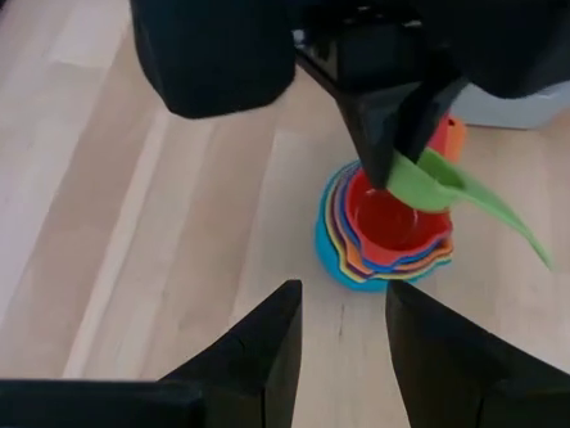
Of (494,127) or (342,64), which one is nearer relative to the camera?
(342,64)

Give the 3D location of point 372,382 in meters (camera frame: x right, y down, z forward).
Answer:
(0.059, 0.112, 0.271)

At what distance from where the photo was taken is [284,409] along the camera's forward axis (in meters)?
0.08

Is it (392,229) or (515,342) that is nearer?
(392,229)

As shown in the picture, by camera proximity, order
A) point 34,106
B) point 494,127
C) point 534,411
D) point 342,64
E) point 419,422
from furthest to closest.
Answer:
1. point 494,127
2. point 34,106
3. point 342,64
4. point 419,422
5. point 534,411

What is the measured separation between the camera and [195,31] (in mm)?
109

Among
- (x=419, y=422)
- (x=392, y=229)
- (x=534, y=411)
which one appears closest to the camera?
(x=534, y=411)

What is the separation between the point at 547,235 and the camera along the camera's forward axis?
0.33 m

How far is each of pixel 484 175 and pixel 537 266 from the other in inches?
3.29

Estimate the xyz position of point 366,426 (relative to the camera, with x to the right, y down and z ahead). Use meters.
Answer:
(0.052, 0.136, 0.260)

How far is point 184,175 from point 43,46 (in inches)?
6.45

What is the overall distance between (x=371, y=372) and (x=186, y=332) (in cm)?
12.5

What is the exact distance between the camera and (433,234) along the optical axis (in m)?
0.24

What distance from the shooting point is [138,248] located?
291 mm

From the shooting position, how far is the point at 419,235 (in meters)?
0.25

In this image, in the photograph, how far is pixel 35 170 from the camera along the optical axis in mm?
306

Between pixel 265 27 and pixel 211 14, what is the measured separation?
0.048 ft

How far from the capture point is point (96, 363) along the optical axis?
0.26 m

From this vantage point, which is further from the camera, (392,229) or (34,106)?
(34,106)

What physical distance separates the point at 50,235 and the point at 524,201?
36.2 centimetres

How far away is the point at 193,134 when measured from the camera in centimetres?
32.9

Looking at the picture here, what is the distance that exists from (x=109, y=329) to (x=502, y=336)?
0.27 m

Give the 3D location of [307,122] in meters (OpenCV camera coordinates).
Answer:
(0.019, -0.075, 0.343)
